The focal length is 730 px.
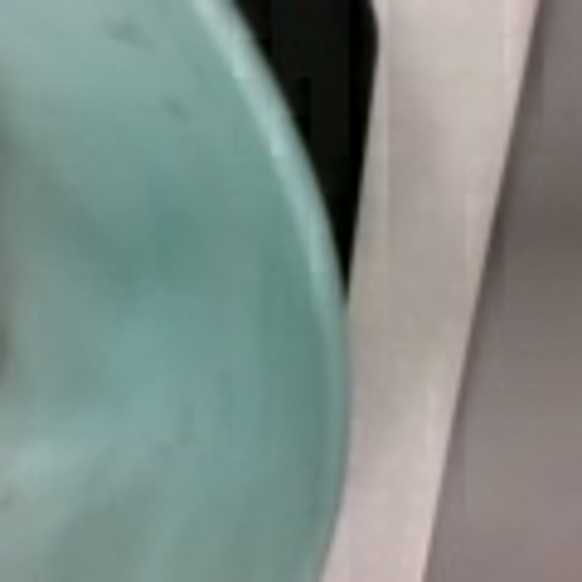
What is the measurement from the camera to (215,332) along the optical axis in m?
0.106

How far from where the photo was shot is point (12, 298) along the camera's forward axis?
0.120m

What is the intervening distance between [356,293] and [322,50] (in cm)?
3.6

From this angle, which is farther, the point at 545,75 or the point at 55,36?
the point at 545,75

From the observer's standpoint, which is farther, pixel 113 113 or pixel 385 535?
pixel 385 535

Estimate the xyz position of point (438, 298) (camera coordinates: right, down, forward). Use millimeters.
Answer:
(19, -2, 112)

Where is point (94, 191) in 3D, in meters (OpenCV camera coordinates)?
(-0.033, -0.018, 0.111)

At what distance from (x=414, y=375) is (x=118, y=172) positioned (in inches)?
2.17

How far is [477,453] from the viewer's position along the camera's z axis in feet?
0.528

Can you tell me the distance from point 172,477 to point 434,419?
0.141 ft

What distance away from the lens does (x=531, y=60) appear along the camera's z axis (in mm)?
127

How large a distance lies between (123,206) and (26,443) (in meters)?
0.048

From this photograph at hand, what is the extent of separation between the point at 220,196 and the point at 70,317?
0.041m

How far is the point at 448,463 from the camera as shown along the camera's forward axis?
16.3cm

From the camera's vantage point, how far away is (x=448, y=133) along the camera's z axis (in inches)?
4.08

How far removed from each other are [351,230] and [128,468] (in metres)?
0.053

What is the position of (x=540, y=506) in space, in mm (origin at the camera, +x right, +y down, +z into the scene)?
(50, 43, 164)

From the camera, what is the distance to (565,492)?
162 millimetres

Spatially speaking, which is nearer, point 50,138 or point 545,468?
point 50,138

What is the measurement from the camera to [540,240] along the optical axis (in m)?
0.140

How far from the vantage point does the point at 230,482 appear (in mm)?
101
